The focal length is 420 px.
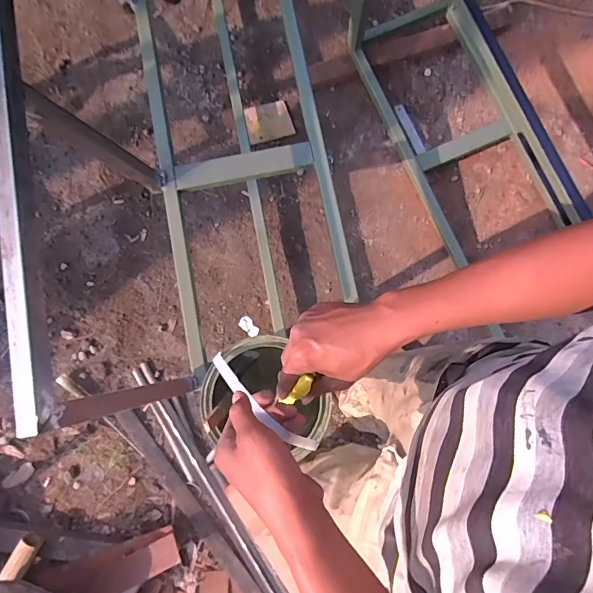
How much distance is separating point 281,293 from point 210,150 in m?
0.546

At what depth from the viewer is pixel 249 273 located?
1.369 meters

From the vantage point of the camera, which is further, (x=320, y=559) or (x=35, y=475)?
(x=35, y=475)

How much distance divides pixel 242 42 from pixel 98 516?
5.409 feet

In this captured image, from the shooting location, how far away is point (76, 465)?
1.279 m

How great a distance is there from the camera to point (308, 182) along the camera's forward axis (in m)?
1.409

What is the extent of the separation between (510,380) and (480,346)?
222mm

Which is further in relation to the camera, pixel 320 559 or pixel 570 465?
pixel 320 559

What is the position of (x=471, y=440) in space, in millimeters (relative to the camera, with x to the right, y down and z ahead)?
(136, 112, 323)

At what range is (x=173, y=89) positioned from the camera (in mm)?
1449

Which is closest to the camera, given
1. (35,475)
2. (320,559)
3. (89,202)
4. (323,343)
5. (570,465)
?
(570,465)

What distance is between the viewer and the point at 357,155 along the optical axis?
1.420 m

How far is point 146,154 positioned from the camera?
1404mm

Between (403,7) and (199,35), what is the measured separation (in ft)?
2.361

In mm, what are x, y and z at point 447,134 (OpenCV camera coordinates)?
(517, -554, 1421)

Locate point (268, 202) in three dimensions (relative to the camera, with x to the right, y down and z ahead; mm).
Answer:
(-93, -310, 1381)

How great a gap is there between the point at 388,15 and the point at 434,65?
238 millimetres

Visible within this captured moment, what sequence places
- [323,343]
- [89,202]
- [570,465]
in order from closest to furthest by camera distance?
[570,465] → [323,343] → [89,202]

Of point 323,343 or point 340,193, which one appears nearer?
point 323,343

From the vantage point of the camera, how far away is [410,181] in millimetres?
1365

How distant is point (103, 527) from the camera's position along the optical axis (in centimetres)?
125.0

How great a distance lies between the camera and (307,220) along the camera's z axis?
1.389m

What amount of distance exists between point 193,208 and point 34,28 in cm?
87.7
